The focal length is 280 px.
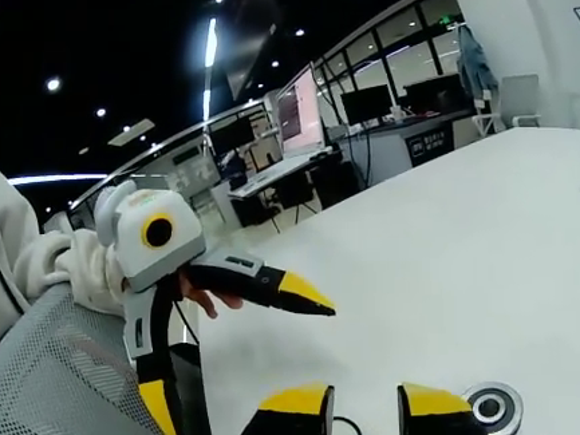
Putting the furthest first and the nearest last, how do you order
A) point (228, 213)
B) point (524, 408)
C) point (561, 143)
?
point (228, 213) → point (561, 143) → point (524, 408)

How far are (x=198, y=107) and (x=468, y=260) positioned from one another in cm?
599.9

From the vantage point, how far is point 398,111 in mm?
2116

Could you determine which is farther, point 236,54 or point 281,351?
point 236,54

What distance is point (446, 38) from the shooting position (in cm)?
269.1

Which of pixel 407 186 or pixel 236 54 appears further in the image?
pixel 236 54

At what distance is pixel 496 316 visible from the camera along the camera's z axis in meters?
0.174

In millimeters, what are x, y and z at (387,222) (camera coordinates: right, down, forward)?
(157, 7, 440)

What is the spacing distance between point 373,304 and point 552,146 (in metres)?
0.675

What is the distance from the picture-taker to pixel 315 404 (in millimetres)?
84

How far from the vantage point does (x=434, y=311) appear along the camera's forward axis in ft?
0.715

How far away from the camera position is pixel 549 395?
0.090 metres

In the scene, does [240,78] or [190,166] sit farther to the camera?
[190,166]

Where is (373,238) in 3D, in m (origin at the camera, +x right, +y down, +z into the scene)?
(0.123, 0.031, 0.409)

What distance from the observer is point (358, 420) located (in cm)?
15.3

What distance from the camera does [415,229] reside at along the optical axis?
0.379 m

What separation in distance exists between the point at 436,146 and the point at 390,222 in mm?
1998

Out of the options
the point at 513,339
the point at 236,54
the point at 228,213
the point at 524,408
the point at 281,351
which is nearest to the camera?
the point at 524,408

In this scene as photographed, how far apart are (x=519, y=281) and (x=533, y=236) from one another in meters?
0.091

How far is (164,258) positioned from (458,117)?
8.126 ft

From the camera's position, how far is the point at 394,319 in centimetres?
23.4

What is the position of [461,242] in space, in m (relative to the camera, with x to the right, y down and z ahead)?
(0.205, 0.027, 0.296)

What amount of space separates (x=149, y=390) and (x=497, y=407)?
0.212m
